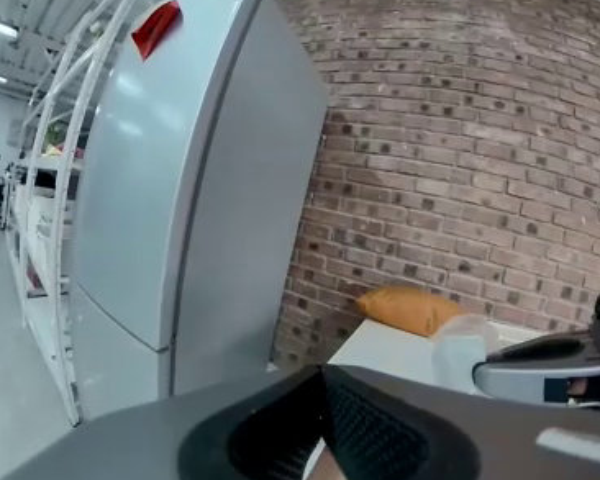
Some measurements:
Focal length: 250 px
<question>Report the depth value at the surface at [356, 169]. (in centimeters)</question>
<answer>86.9 cm.</answer>
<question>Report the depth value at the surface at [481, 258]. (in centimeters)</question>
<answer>67.6 cm.</answer>
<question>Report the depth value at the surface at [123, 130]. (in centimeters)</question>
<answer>47.8 cm.</answer>
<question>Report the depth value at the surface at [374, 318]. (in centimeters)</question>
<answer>68.6 cm.</answer>
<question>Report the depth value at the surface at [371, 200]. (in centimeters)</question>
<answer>84.3 cm.</answer>
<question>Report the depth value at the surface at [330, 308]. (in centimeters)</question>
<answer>89.6 cm.</answer>
